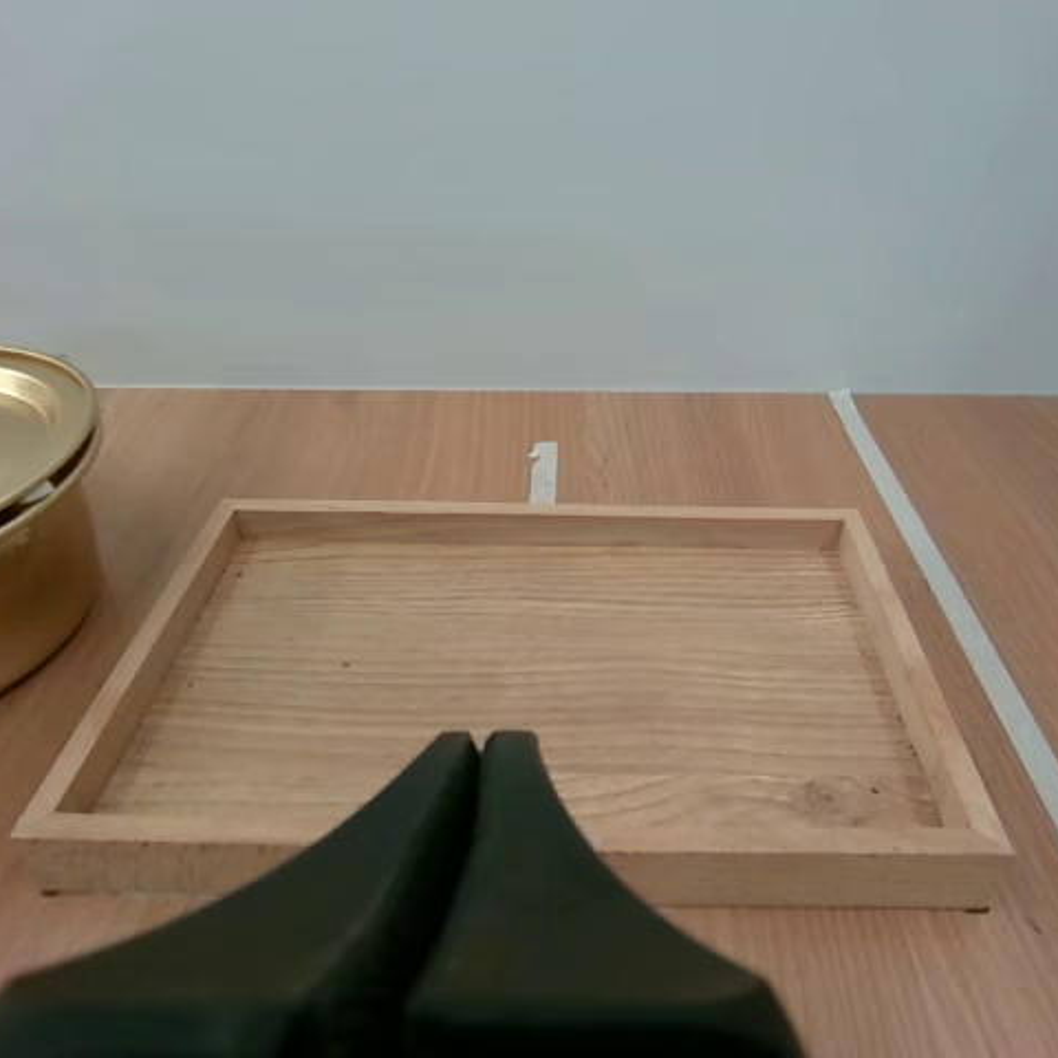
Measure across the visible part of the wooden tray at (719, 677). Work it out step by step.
True size ≈ 25.7 cm
Edge pixels: (98, 696), (946, 711)
Size in pixels = √((946 - 98)² + (711 - 696)²) = 848 px
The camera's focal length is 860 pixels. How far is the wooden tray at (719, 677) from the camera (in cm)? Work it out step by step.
Depth = focal length × true size / size in pixels = 860 × 25.7 / 848 = 26.1 cm
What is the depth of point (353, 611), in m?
0.314
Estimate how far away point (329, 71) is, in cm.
38.3
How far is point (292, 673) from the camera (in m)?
0.289
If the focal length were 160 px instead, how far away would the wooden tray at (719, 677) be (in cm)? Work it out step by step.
Depth = focal length × true size / size in pixels = 160 × 25.7 / 848 = 4.8 cm
